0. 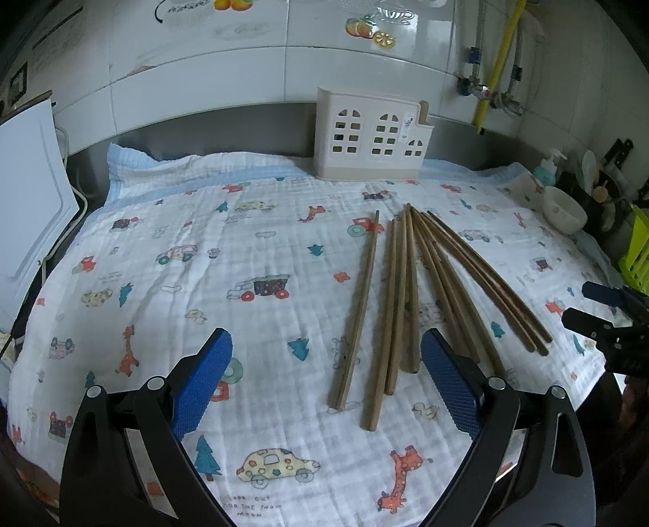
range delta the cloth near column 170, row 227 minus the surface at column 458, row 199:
-4.1 in
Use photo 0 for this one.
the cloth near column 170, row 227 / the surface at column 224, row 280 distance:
5.1 in
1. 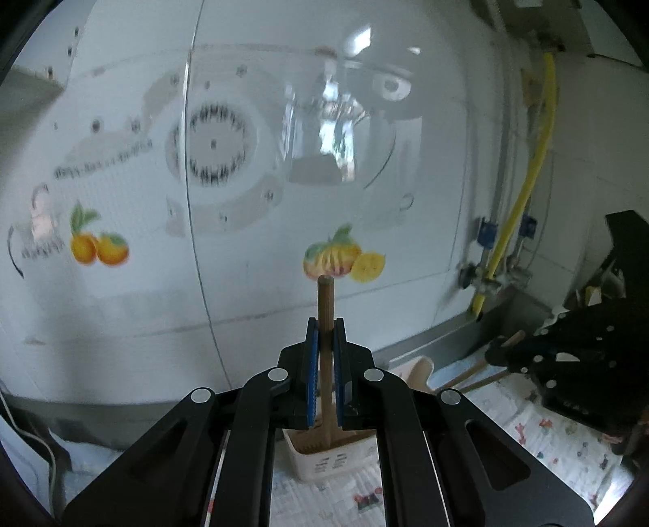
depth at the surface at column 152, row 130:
5.4 in
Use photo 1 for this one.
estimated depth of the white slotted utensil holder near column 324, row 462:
7.9 in
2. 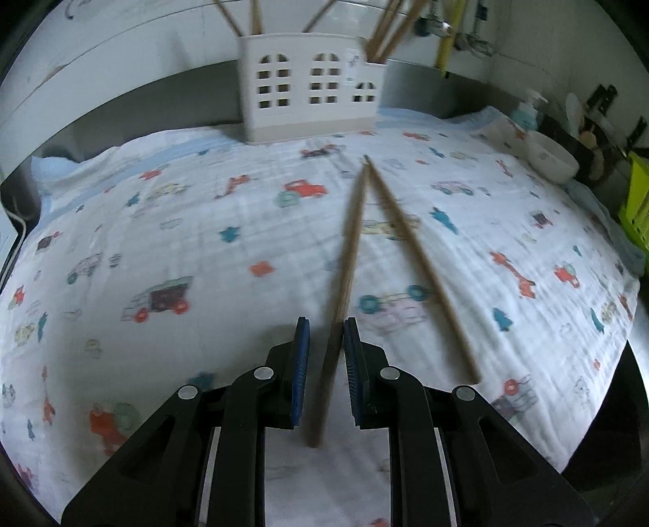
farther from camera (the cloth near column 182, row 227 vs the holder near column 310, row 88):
The holder
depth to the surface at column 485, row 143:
14.0 in
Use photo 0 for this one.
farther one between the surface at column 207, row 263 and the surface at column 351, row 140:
The surface at column 351, row 140
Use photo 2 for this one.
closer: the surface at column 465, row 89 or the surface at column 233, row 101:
The surface at column 233, row 101
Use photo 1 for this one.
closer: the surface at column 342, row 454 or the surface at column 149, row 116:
The surface at column 149, row 116
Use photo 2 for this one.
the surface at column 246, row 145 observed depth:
10.9 in
